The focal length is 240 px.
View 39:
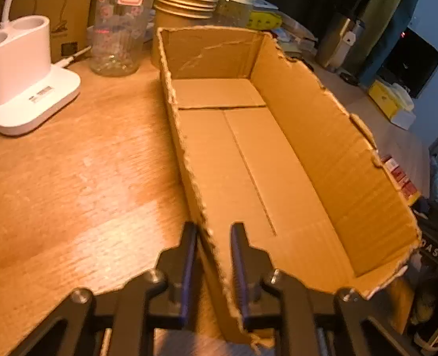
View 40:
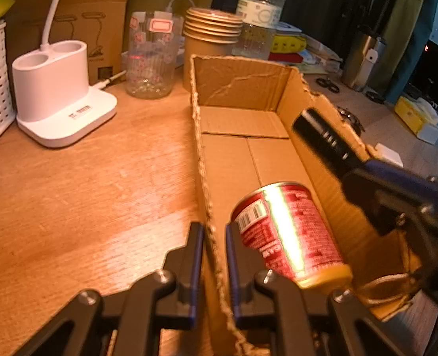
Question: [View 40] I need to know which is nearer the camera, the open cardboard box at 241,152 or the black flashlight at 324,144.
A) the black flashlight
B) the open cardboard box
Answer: A

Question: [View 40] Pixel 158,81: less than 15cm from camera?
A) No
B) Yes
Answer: A

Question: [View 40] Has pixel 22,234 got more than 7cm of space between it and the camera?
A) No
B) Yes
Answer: B

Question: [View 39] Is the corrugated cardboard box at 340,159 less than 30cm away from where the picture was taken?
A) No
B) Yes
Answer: B

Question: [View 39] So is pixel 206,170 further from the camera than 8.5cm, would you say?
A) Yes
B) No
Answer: A

